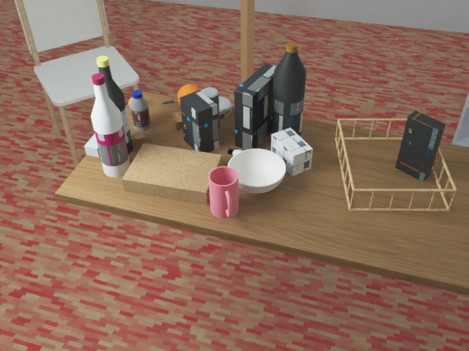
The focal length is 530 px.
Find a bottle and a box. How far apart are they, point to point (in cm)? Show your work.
Bottle: at (140, 112), depth ≈ 160.0 cm
Box: at (254, 108), depth ≈ 147.3 cm
Gap in the image plane ≈ 33.7 cm
Depth gap = 160.0 - 147.3 = 12.7 cm
Straight-line distance = √(gap in the image plane² + depth gap²) = √(33.7² + 12.7²) = 36.0 cm
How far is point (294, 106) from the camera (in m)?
1.483
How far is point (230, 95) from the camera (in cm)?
337.2
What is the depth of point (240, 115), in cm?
150.2
